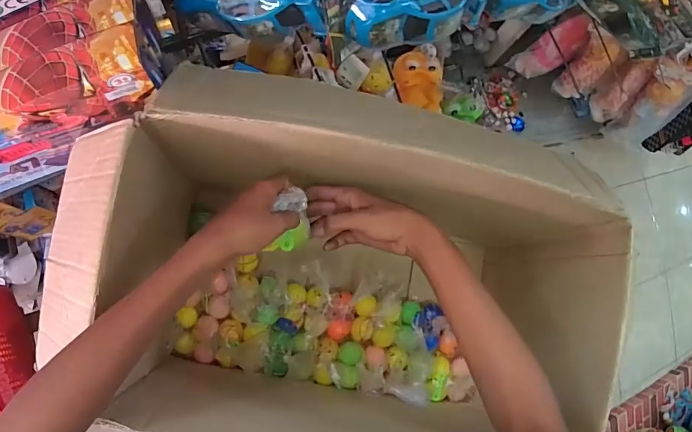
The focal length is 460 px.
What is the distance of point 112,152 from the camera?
36.2 centimetres

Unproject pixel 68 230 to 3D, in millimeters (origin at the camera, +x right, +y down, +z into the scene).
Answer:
(-268, 6, 391)

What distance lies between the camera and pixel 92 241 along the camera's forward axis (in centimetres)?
34.8

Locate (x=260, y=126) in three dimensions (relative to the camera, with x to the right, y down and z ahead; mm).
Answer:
(-70, -77, 381)

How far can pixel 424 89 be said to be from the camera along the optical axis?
2.814 feet

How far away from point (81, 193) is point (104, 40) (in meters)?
0.15

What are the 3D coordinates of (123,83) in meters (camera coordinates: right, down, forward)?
(-0.188, -0.125, 0.362)

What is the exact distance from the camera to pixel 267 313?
26.51 inches

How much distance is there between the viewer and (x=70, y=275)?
1.198 ft

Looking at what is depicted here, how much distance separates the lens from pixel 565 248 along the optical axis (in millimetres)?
516

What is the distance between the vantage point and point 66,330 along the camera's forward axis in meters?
0.36

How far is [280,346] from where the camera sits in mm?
665

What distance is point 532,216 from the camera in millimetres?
551

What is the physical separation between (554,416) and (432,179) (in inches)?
9.54

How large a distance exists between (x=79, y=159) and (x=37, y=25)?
0.15 metres
